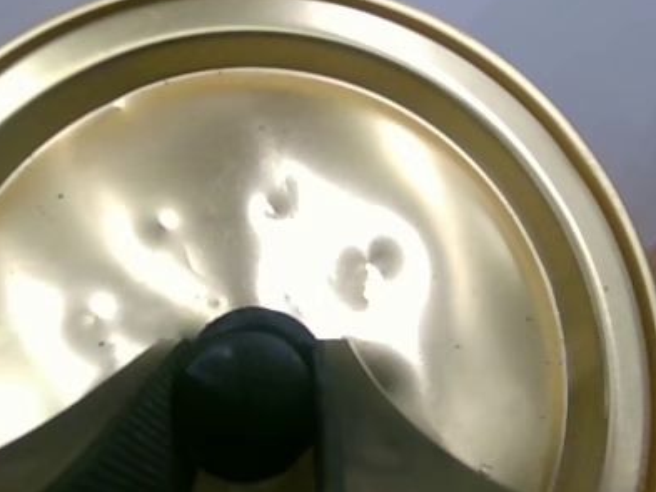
Let me know the depth of point (194, 139). No need to be exact. Use a full sentence.

Along the camera's viewing axis, point (194, 139) is 144mm out.

Of point (653, 147) and point (438, 24), which is a longer way from the camera? Use a full sentence.

Between point (653, 147) and point (438, 24), the greater distance from the camera belongs to point (653, 147).

distance from camera to point (411, 59)? No need to be exact. Use a full sentence.

Point (411, 59) has a depth from the camera of 139mm.

Q: distance between point (653, 147) and point (186, 324)? No need to be exact. Use a full sentence.

The distance separating point (653, 147) and point (186, 324) is roughly 513mm.

From this vantage point, how far off is point (241, 164)? No need to be exact. Use a full sentence.

The z-distance from the camera to point (241, 164) is 144mm.

Measure the straight-line distance from point (241, 164) to point (194, 139). No need to be exact. Use a full sentence.

The 3D distance between point (241, 164) and point (194, 139) comes to 12mm.

Give me the direct distance from point (149, 57) to point (411, 59). No need to be exact. Use a full sentence.

distance from point (149, 57) to point (411, 59) is roughly 58mm

Can you tell how far point (186, 324) is from the camera? No need to be exact. Use a full sentence.

From the lens, point (186, 324) is about 138mm away.

